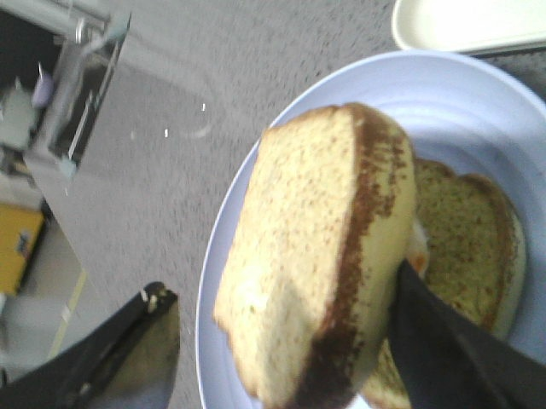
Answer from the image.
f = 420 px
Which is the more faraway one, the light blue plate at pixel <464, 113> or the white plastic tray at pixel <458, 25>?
the white plastic tray

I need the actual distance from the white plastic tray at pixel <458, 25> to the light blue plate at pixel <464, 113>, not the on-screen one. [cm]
5.7 centimetres

